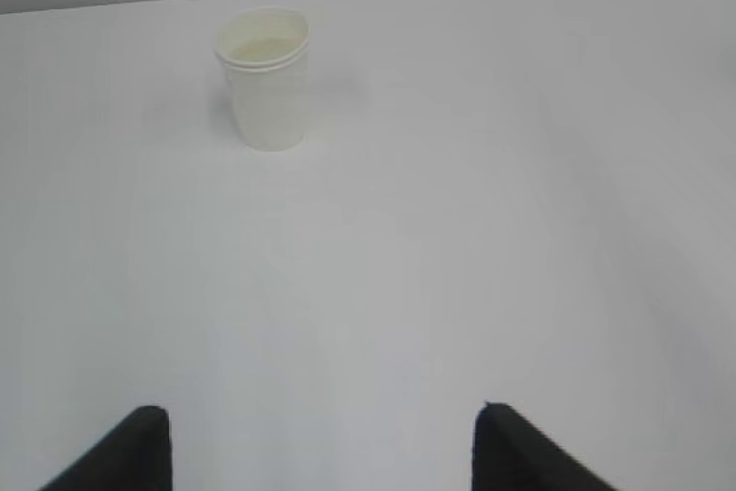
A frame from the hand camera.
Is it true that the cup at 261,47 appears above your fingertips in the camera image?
Yes.
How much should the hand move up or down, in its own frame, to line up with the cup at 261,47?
Up by 60 mm.
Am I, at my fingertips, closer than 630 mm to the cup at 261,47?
Yes.
